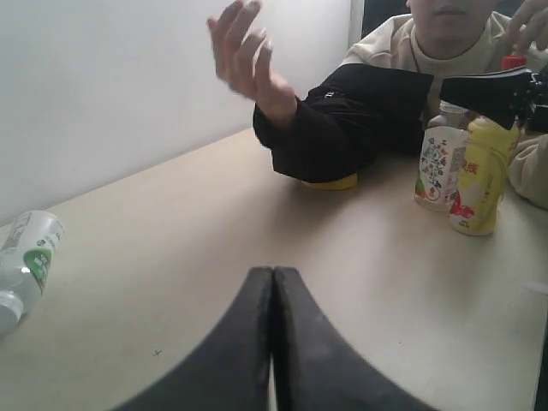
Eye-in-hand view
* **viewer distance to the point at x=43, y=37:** 62.4 centimeters
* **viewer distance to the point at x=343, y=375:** 6.8 centimeters
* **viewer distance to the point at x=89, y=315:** 47.9 centimeters
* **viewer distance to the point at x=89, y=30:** 67.6 centimeters
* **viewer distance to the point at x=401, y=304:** 48.4 centimeters
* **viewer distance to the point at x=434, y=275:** 53.0 centimeters
